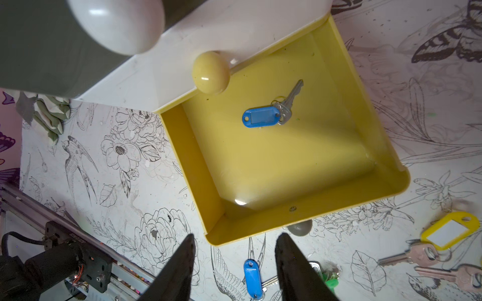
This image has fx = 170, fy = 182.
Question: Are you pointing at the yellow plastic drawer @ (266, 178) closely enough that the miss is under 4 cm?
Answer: no

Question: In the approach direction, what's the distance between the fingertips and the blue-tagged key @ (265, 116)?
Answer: The blue-tagged key @ (265, 116) is 14.8 cm ahead.

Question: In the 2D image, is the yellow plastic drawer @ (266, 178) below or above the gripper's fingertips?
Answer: The yellow plastic drawer @ (266, 178) appears above the gripper's fingertips in the 2D image.

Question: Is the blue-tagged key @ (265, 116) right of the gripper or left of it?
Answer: For the blue-tagged key @ (265, 116), it's right.

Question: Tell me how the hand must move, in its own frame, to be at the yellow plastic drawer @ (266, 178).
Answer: The gripper should go 3.8 cm to the right, 4.6 cm down and 12.3 cm forward.

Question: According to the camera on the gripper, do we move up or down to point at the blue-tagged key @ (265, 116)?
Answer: Should be up.

